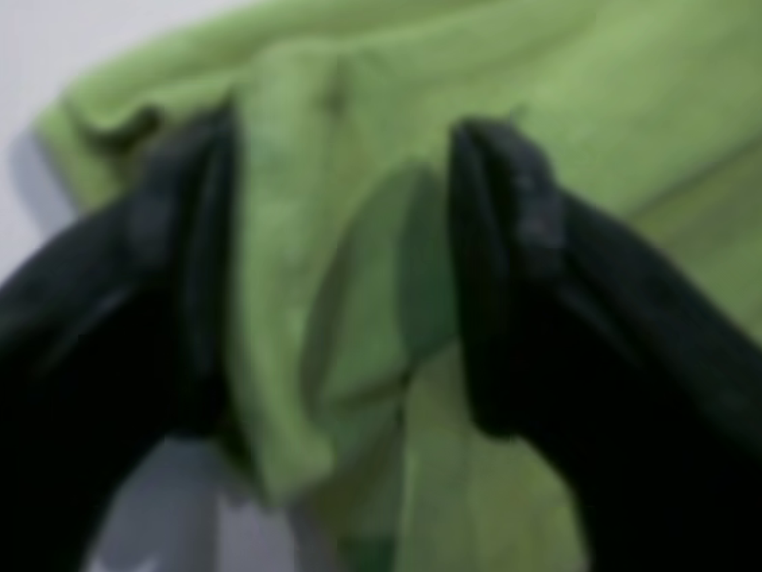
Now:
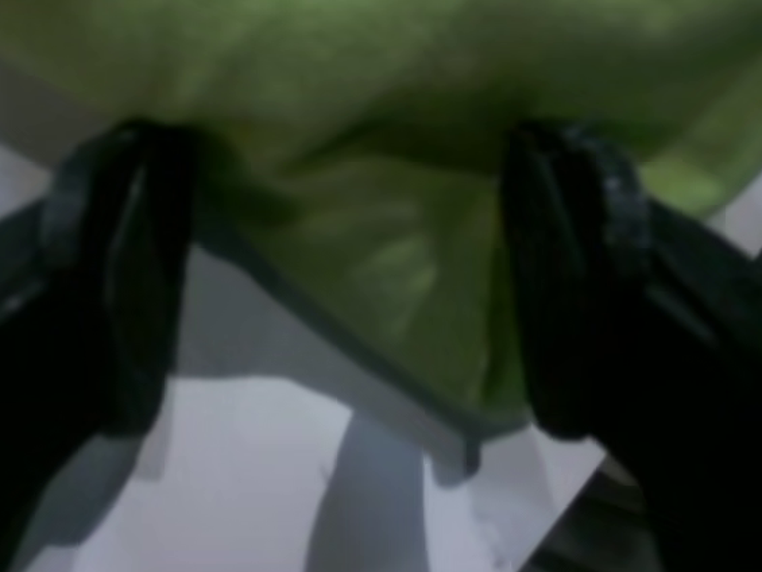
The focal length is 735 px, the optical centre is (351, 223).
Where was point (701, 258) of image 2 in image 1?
on the gripper
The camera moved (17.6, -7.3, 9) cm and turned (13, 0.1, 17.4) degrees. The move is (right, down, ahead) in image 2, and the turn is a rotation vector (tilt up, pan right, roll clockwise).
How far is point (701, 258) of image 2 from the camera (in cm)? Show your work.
Same point in image 1: it moves with the camera, so can't triangulate
Depth by eye: about 7.4 cm
